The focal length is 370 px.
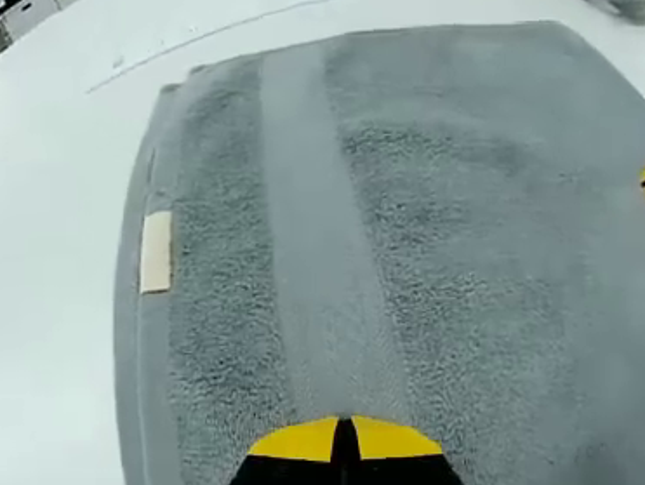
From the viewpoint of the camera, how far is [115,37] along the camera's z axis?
0.345 meters

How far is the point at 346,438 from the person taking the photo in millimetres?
95

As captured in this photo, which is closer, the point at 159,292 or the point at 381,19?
the point at 159,292

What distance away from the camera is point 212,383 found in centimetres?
12.5

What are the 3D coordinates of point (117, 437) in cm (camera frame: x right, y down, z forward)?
(-8.9, 8.0, 12.2)

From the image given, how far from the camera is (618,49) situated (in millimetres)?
253

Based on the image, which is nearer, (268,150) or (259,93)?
(268,150)

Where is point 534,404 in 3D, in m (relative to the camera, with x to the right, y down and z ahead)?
(0.074, 0.058, 0.106)

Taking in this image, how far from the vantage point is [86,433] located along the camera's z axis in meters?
0.123

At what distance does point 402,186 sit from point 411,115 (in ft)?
0.166

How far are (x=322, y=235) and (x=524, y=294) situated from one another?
86mm

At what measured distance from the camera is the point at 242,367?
0.128 metres

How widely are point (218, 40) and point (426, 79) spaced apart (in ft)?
0.626

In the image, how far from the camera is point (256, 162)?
0.592 ft

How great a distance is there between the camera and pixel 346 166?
0.564 feet

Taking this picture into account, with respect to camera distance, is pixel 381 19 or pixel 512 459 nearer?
pixel 512 459

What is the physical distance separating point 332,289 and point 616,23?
19.83 inches

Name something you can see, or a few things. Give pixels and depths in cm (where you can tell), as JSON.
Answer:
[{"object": "grey towel", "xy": [477, 263], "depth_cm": 13.8}, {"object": "white table", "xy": [7, 350]}]
